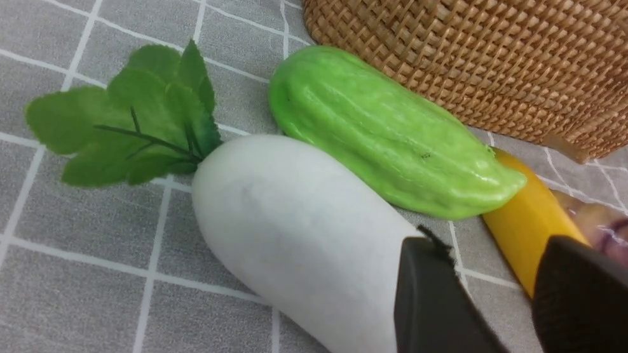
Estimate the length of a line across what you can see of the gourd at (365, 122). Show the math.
Physical span ≈ 13.0 cm
Edge pixels: (279, 65), (496, 208)
Apparent span = √((496 − 279)² + (208 − 65)²) = 260 px
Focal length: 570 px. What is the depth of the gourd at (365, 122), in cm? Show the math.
Depth = focal length × physical span ÷ apparent span = 570 × 13.0 ÷ 260 = 28.5 cm
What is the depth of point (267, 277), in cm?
19.1
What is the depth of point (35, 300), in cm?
18.2
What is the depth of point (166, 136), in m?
0.21
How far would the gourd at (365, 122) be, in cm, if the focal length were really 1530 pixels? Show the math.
Depth = focal length × physical span ÷ apparent span = 1530 × 13.0 ÷ 260 = 76.5 cm
